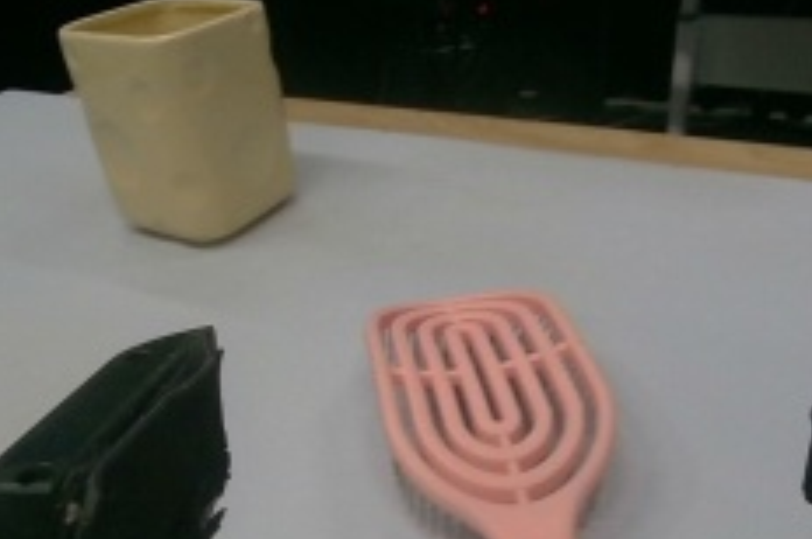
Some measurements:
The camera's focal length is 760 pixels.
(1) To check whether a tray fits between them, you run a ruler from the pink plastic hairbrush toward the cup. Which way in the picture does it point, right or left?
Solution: left
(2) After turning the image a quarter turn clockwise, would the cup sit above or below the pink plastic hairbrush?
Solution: above
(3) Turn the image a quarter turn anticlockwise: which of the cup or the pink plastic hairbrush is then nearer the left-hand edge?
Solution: the cup
